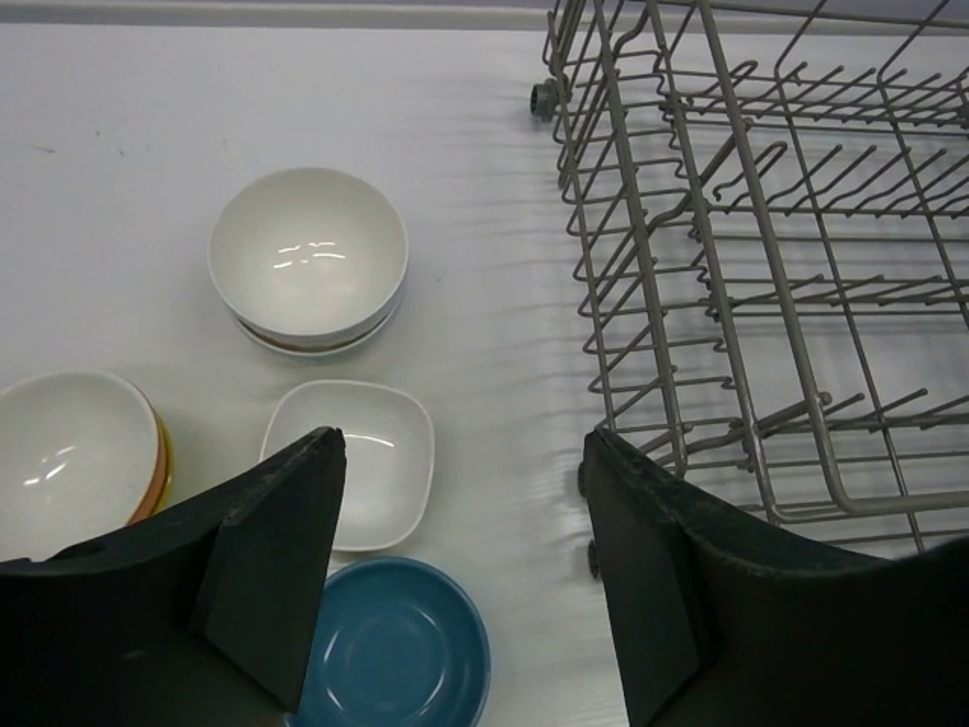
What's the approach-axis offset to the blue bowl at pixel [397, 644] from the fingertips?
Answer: 1.4 centimeters.
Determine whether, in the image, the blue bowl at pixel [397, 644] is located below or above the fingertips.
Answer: Below.
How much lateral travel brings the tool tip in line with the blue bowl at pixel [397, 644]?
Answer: 4.9 centimeters left.
